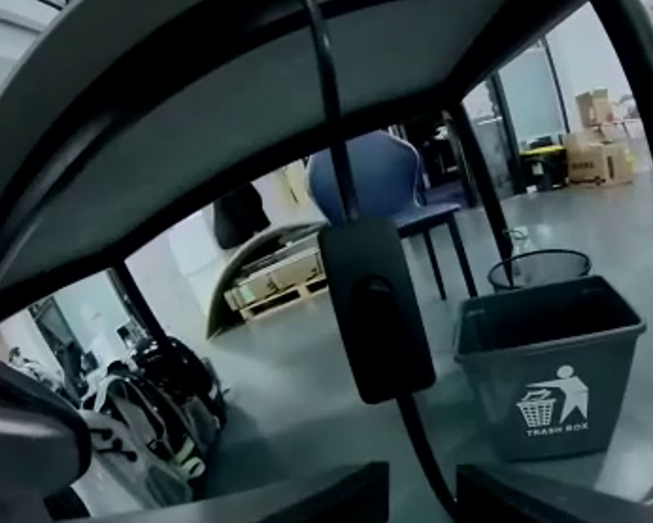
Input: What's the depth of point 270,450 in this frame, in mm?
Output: approx. 770mm
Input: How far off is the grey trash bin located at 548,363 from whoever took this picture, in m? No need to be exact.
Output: approx. 0.27m
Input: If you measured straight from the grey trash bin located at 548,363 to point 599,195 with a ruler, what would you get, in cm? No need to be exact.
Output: approx. 286cm
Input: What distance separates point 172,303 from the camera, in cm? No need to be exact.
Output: approx. 323cm
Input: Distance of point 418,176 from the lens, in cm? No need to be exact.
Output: approx. 117cm
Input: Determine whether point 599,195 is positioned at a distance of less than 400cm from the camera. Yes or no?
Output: yes
